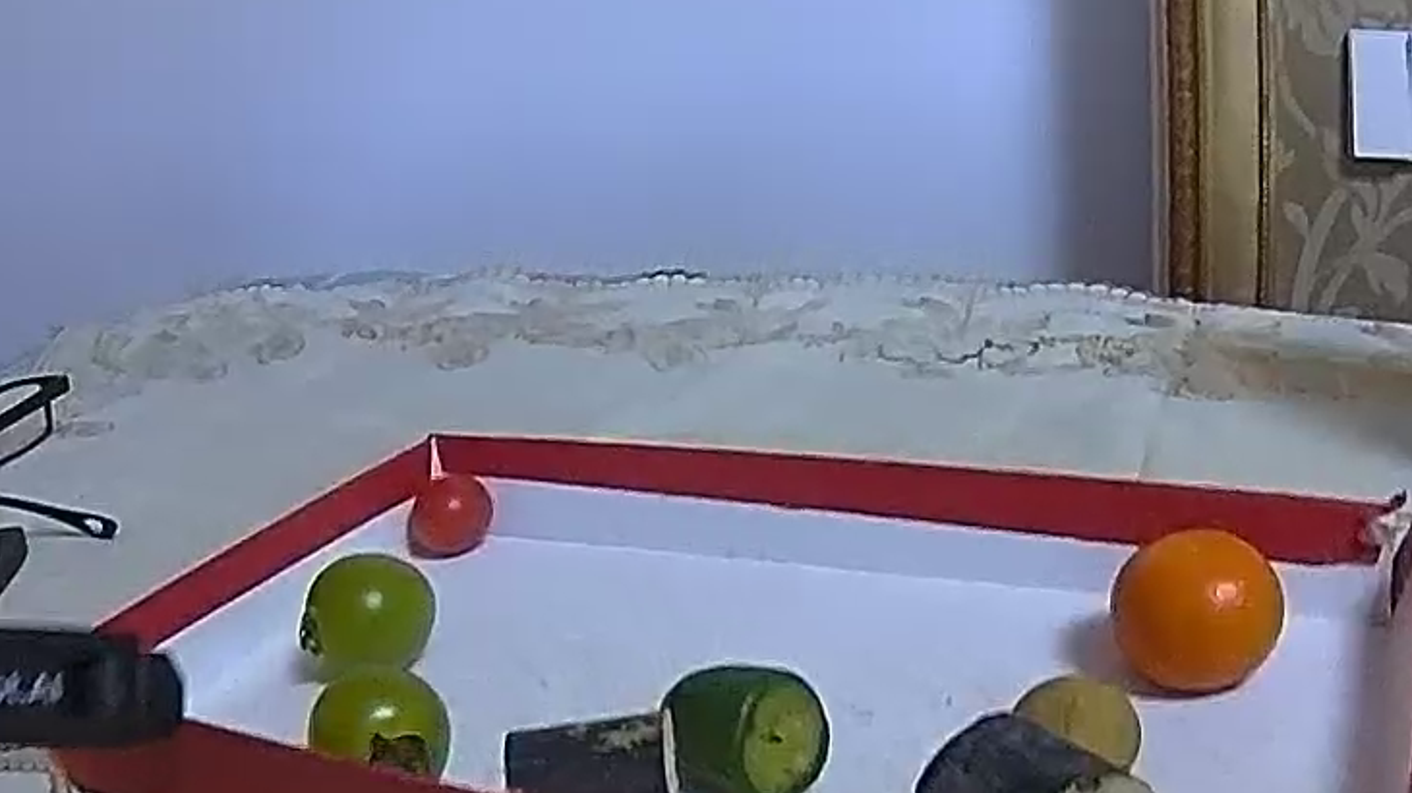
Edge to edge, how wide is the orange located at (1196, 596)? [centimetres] It measures about 4.2 centimetres.
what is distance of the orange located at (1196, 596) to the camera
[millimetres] Looks like 337 millimetres.
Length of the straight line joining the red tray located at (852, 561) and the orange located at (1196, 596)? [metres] Straight line: 0.120 metres.
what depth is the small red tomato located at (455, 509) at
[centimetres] 46.1 centimetres.
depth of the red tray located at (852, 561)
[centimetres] About 42.8 centimetres from the camera.
